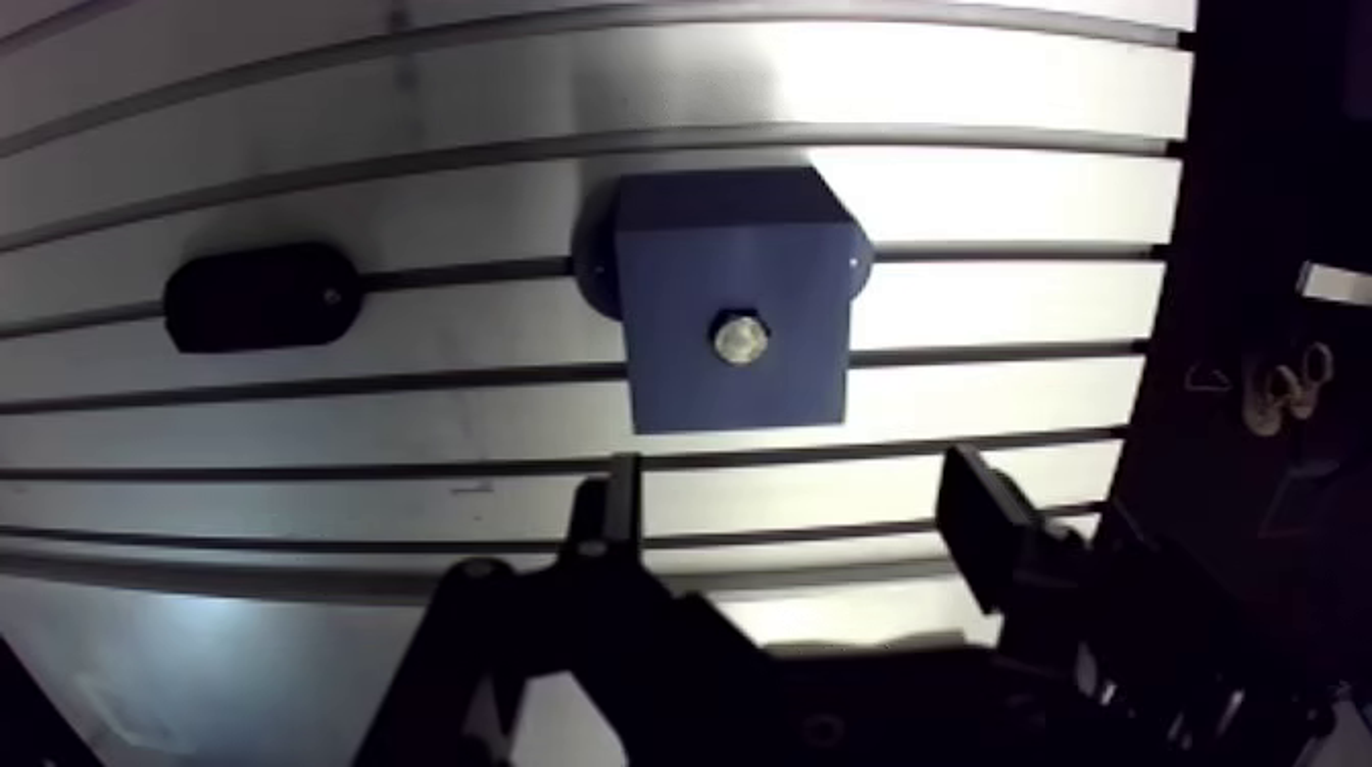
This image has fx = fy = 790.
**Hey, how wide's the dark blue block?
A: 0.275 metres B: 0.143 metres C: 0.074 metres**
C: 0.074 metres

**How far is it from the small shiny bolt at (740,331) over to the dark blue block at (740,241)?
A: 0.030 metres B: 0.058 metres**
A: 0.030 metres

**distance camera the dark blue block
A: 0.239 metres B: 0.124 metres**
A: 0.239 metres

